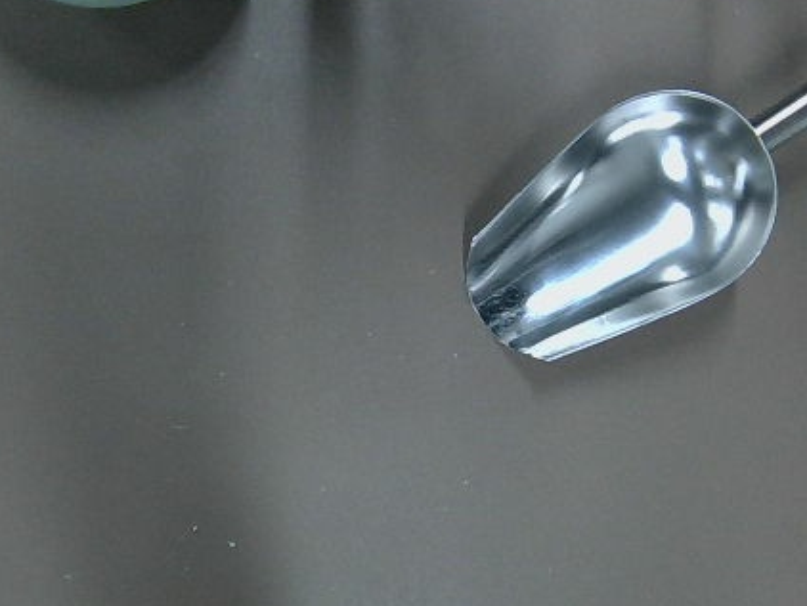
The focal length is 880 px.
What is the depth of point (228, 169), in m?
0.43
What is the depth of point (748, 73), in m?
0.45
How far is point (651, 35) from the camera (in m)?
0.44
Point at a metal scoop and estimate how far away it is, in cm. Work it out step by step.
Pixel: (647, 216)
Endpoints: (640, 96), (768, 238)
Apparent size = √((768 − 640)² + (238 − 96)²) = 191 px
Real size ≈ 8.8 cm
Distance from the camera = focal length × real size / apparent size = 880 × 8.8 / 191 = 40.5 cm
